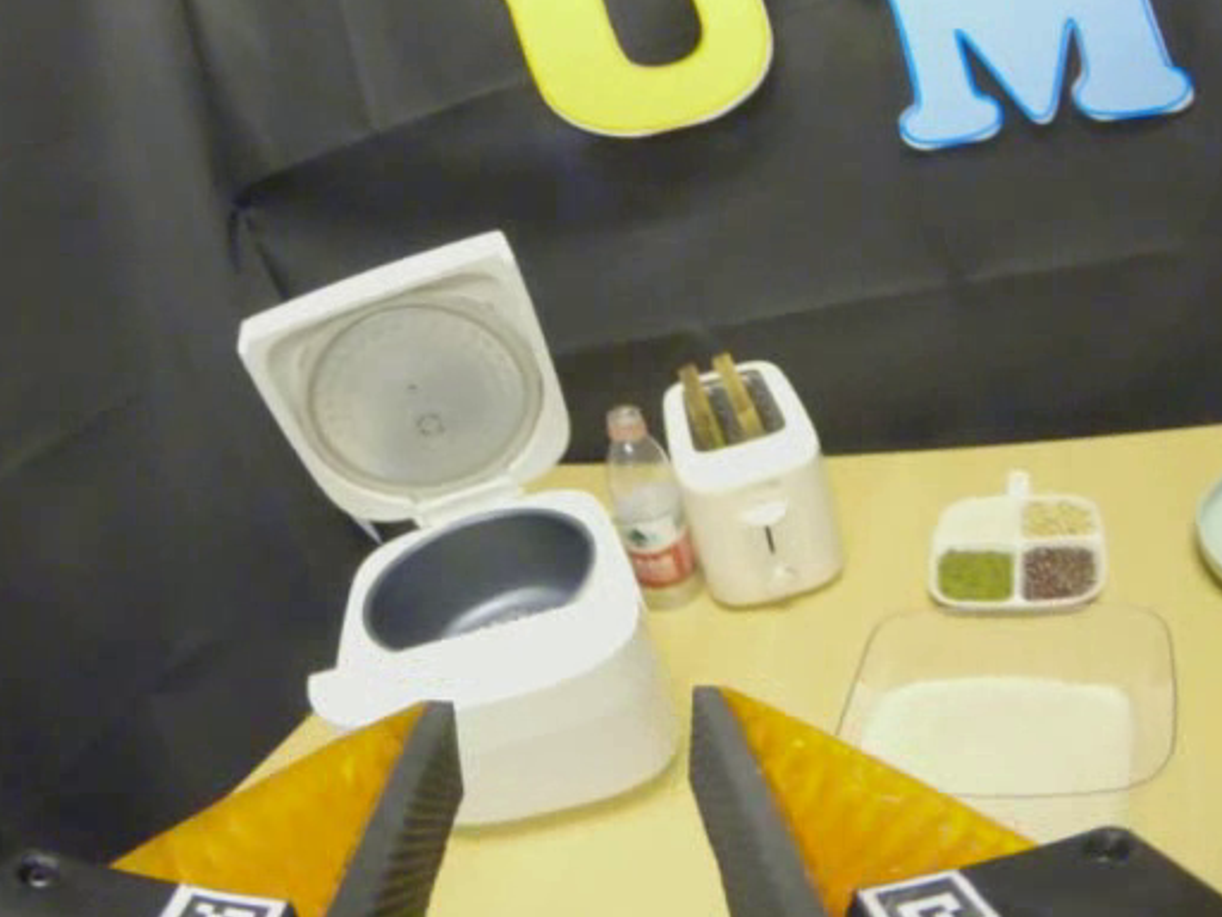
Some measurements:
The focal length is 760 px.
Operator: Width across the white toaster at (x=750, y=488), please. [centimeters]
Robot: Maybe 13.5 centimeters.
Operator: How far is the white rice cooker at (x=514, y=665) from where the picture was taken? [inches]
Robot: Around 18.9 inches.
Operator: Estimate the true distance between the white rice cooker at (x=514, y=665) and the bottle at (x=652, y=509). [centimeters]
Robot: It comes to 29.8 centimeters.
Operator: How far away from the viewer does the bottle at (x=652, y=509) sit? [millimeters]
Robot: 743 millimeters or so.
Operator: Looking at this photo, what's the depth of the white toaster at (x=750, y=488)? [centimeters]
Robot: About 67.5 centimeters.
